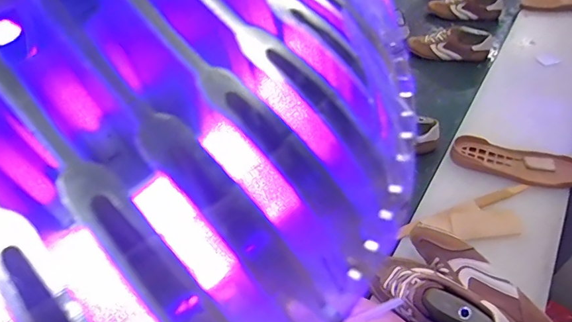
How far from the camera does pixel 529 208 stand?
0.770m

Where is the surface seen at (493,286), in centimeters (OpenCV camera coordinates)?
(31.0, 18.7, 58.8)

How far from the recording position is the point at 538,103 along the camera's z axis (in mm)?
1232

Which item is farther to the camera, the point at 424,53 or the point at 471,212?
the point at 424,53

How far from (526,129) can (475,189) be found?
0.653m

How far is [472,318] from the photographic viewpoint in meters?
0.484

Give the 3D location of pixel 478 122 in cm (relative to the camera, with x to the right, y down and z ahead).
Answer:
(69.9, -14.0, 143.4)

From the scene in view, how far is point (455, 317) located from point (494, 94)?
1.044 meters

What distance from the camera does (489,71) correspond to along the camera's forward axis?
1294 mm

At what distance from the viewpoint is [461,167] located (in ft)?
2.795

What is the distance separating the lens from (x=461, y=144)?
0.872 m

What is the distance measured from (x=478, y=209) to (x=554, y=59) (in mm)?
647

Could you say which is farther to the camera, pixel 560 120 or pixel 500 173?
pixel 560 120

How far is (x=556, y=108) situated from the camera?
1204 millimetres

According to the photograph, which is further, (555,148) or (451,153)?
(555,148)

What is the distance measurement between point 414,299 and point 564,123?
1.028m

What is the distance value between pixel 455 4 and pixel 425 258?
1.166 metres

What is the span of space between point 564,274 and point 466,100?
0.476 meters

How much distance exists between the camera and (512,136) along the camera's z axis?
4.578ft

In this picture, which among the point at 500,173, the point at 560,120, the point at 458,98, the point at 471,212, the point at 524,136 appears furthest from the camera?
the point at 524,136

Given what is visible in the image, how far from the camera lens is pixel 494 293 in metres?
0.579

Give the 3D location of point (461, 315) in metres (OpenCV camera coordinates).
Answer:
(0.220, 0.193, 0.495)

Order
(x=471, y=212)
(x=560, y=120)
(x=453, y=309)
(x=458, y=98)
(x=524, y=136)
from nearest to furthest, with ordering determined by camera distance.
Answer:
(x=453, y=309) → (x=471, y=212) → (x=458, y=98) → (x=560, y=120) → (x=524, y=136)
